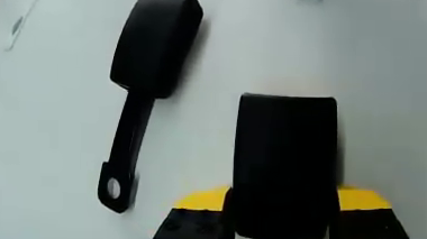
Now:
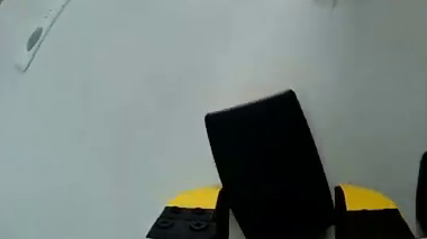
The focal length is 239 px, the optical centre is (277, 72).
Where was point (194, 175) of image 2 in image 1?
[105, 64]
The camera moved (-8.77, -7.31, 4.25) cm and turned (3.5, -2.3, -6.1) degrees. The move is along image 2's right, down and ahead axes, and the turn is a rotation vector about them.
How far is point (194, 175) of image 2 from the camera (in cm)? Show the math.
Match in image 1: (105, 64)
Lens distortion: too large to triangulate
Depth by eye ≈ 12.7 cm
